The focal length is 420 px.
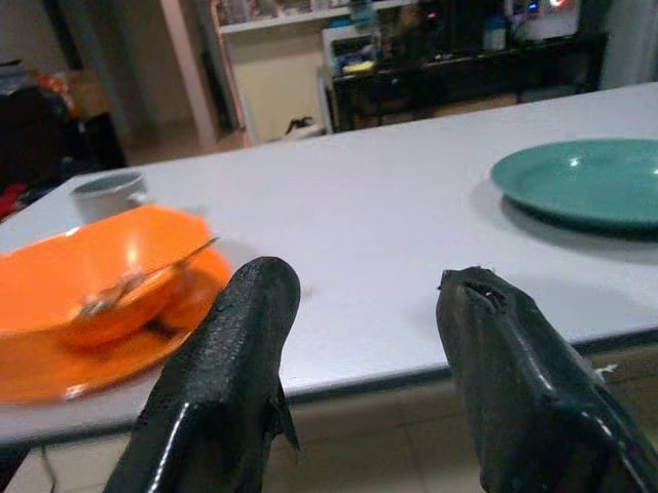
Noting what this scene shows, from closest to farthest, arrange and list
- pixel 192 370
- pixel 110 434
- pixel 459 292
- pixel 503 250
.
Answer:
pixel 192 370 < pixel 459 292 < pixel 110 434 < pixel 503 250

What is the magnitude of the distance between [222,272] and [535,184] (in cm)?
31.6

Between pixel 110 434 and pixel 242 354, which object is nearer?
pixel 242 354

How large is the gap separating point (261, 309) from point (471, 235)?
33.3 centimetres

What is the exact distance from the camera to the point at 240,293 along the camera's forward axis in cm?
7.7

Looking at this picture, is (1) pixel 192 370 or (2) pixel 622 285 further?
(2) pixel 622 285

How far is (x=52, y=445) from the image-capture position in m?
0.25

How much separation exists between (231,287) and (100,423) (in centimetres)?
22.3

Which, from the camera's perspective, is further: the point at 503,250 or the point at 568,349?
the point at 503,250

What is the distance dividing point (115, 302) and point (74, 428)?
76mm

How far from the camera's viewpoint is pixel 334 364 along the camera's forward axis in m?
0.26

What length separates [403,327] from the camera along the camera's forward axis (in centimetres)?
28.3

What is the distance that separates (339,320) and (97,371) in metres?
0.16

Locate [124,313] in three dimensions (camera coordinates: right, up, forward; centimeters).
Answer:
(-13.7, -4.5, 27.5)

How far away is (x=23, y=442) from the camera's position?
244 millimetres

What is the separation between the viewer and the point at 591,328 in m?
0.26

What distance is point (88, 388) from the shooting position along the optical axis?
26.2cm

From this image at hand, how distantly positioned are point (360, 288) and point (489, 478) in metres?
0.26

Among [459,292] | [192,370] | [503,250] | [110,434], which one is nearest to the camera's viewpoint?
[192,370]

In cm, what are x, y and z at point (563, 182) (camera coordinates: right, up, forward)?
(23.2, 6.3, 41.5)

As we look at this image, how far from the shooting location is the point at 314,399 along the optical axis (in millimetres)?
249

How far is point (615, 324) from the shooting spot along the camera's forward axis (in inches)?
10.08

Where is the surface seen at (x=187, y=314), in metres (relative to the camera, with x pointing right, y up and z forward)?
(-0.107, -0.051, 0.309)
